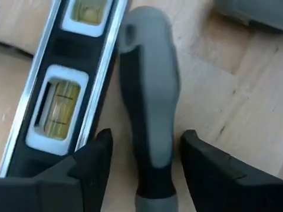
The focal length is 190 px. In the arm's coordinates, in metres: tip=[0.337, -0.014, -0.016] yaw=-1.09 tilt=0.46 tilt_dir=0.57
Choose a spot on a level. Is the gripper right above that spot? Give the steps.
Level: pixel (66, 83)
Spot straight below the gripper: (147, 140)
Offset right in the picture: about -0.037 m
Offset up in the picture: about 0.028 m
Picture right, in the arm's axes = (cos(yaw), sin(yaw)) = (cos(-1.09), sin(-1.09)) = (0.462, -0.887)
Picture up, in the arm's axes = (-sin(yaw), cos(yaw)) = (0.887, 0.462)
Move = offset right * picture right + offset up * picture up = -0.037 * (0.462, -0.887) + 0.028 * (0.887, 0.462) = (0.008, 0.046) m
New position = tip + move = (0.337, -0.014) + (0.008, 0.046) = (0.345, 0.032) m
Length of the move = sqrt(0.008^2 + 0.046^2) = 0.047 m
Lined up (within 0.02 m)? 0.047 >= 0.02, so no
